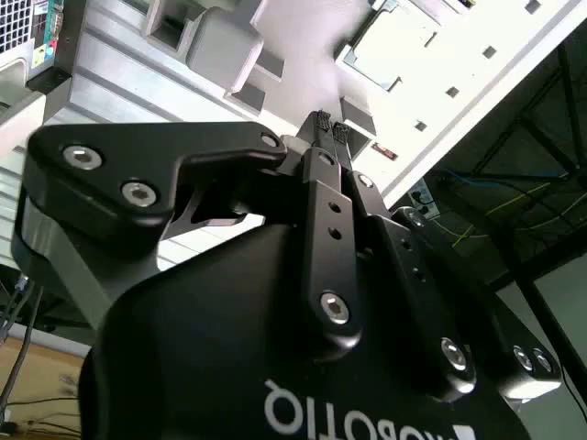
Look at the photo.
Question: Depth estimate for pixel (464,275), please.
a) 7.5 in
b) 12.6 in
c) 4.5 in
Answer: c)

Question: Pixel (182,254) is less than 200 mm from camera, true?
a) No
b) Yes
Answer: a)

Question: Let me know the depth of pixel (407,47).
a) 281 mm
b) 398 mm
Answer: a)

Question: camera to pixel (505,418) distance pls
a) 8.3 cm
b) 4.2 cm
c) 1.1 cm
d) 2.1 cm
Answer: a)

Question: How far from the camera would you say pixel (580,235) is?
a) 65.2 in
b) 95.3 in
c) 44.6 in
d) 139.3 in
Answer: c)

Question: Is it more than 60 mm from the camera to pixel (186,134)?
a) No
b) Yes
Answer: b)

